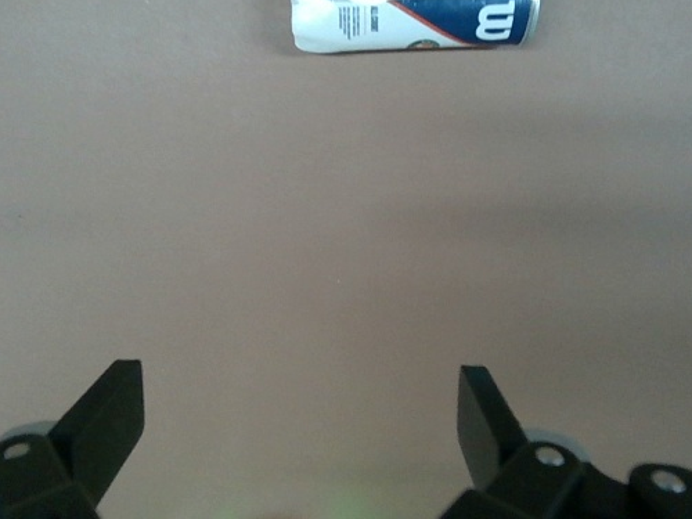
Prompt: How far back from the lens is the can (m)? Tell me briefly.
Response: It's 0.454 meters away.

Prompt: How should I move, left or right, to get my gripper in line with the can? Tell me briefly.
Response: Pretty sure it's right.

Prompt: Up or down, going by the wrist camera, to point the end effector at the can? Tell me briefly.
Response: I'd say up.

